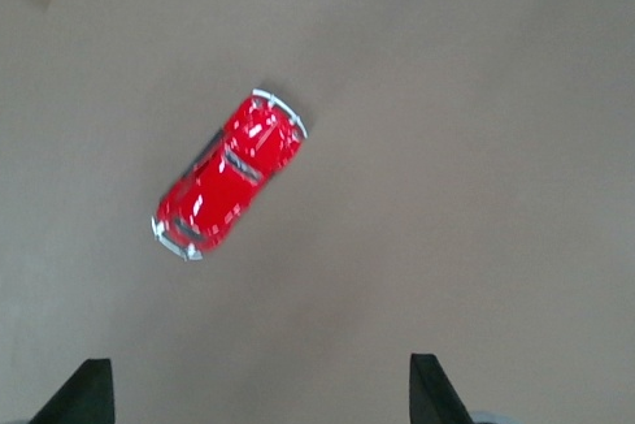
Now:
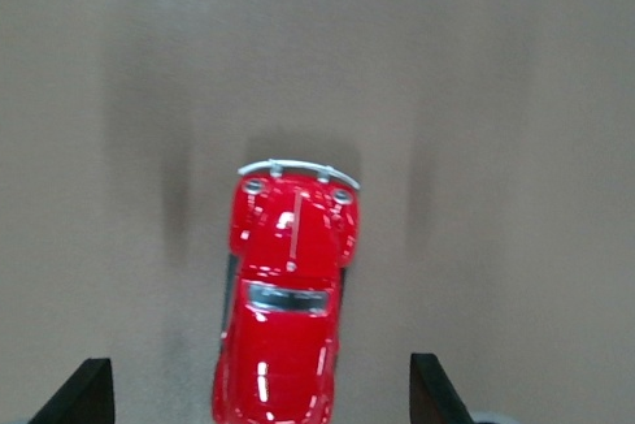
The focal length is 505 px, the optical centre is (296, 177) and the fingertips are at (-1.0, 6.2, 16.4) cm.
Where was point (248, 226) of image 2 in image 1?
[240, 121]
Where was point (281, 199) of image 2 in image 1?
[265, 118]
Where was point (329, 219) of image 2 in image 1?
[283, 144]
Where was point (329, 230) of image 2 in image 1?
[279, 150]
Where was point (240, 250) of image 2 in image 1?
[229, 130]
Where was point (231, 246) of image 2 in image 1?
[225, 126]
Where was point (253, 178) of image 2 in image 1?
[258, 99]
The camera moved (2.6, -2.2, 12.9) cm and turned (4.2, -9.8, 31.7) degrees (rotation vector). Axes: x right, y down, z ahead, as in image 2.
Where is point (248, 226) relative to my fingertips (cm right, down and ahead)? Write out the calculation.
Match in image 1: (240, 121)
Lens distortion: small
With the camera's turn undone = (240, 121) rotated by (-4.2, 9.8, -31.7) degrees = (312, 171)
Parallax in x = 312 - 248 = 64 px
Pixels from centre = 312 - 296 = 16 px
Depth = (focal length × move right - pixels from centre × move ahead) / parallax = (505 × 2.6 - 16 × 12.9) / 64 = (1313 - 206.4) / 64 = 1106.6 / 64 = 17.3 cm
Right of the camera = (x - centre x) × depth / focal length = (248 - 296) × 17.3 / 505 = -1.6 cm
Down from the camera = (y - centre y) × depth / focal length = (226 - 177) × 17.3 / 505 = 1.7 cm
From the fingertips = (right, down, depth) - fingertips = (-1.6, 1.7, 17.3) - (-1.0, 6.2, 16.4) = (-0.6, -4.5, 0.9) cm
If I closed now, would that point be between the fingertips? no
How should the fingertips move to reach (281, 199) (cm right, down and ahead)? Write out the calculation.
Match in image 1: (265, 118)
Lens distortion: small
With the camera's turn undone = (265, 118) rotated by (-4.2, 9.8, -31.7) degrees = (331, 155)
Parallax in x = 331 - 281 = 50 px
Pixels from centre = 331 - 296 = 35 px
Depth = (focal length × move right - pixels from centre × move ahead) / parallax = (505 × 2.6 - 35 × 12.9) / 50 = (1313 - 451.5) / 50 = 861.5 / 50 = 17.2 cm
Right of the camera = (x - centre x) × depth / focal length = (281 - 296) × 17.2 / 505 = -0.5 cm
Down from the camera = (y - centre y) × depth / focal length = (199 - 177) × 17.2 / 505 = 0.7 cm
From the fingertips = (right, down, depth) - fingertips = (-0.5, 0.7, 17.2) - (-1.0, 6.2, 16.4) = (0.5, -5.5, 0.8) cm
If I closed now, would that point be between the fingertips? no
